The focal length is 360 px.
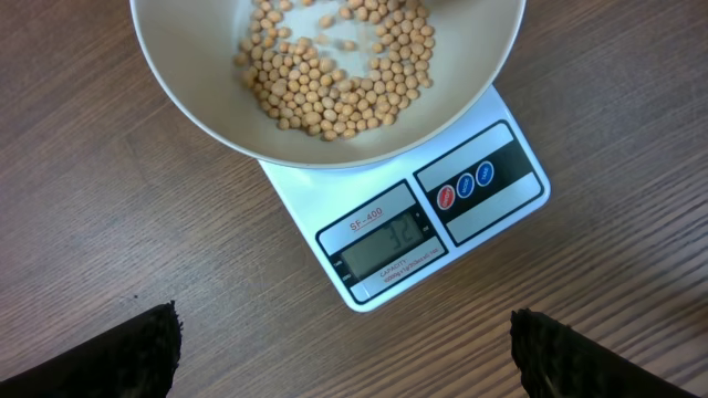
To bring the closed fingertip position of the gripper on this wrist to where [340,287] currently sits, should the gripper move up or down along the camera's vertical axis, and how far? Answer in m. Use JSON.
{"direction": "down", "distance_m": 0.023}

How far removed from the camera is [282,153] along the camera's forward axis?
0.163m

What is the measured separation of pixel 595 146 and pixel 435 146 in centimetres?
11.8

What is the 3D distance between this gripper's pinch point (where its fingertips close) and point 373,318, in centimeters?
16.1

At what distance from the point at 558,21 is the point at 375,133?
6.43 inches

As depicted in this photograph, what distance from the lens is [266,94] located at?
207 mm

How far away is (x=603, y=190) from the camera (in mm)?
245

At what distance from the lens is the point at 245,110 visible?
0.639ft

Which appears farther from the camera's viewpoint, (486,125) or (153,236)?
(153,236)

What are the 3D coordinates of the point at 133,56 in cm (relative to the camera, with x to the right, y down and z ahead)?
(-16.1, -10.4, 25.8)

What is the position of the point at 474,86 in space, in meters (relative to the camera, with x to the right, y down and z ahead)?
(0.051, -0.049, 0.154)

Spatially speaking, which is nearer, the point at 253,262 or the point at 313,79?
the point at 313,79

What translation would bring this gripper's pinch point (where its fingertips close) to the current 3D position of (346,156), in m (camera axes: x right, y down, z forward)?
(-0.003, -0.055, 0.077)

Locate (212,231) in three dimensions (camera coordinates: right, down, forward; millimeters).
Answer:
(-100, 22, 253)

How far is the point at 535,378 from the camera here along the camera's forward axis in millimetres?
89

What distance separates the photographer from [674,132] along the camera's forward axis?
24.5 centimetres

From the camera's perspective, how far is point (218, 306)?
0.252 metres

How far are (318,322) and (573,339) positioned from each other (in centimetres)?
19.5

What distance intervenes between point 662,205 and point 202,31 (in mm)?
310

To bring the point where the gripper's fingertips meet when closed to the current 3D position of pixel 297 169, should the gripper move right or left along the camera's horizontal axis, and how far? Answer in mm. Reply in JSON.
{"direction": "left", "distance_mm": 35}

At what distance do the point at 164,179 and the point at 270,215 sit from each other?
81 millimetres

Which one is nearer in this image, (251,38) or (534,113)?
(251,38)

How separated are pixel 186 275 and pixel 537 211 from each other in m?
0.249

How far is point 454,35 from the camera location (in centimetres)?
19.4

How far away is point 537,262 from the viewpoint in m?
0.245
